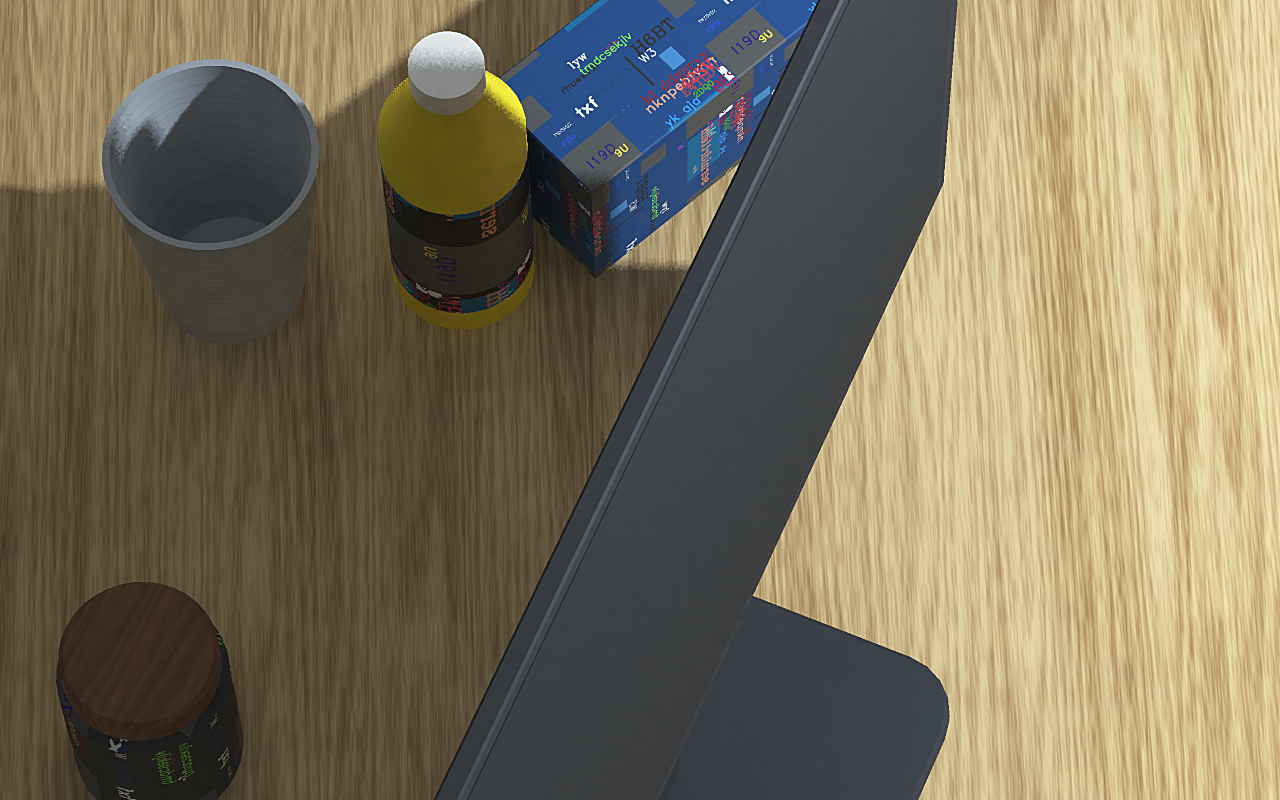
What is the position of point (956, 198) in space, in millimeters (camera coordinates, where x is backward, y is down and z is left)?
(-2352, -84, -132)

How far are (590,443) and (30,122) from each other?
0.921 ft

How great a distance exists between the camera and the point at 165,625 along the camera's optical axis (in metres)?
2.165

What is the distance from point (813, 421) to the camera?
2.165 m

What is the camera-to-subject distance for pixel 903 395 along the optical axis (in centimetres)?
231.2

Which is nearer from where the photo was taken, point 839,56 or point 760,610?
point 839,56

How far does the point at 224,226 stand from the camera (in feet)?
7.695

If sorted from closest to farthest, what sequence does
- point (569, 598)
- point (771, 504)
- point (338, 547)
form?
point (569, 598) < point (771, 504) < point (338, 547)

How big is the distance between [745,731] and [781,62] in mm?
282

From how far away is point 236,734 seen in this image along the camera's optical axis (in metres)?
2.215

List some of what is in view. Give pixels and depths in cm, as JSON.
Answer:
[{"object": "bottle", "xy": [456, 187], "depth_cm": 222.0}]

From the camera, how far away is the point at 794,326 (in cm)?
204.6

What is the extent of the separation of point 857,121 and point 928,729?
1.051 ft

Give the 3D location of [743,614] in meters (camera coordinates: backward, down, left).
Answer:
(-2.177, 0.083, -0.040)

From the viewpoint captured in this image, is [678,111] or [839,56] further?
[678,111]

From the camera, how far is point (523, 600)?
227.3 cm

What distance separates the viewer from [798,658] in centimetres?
224.9

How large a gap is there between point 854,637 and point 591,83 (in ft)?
0.821
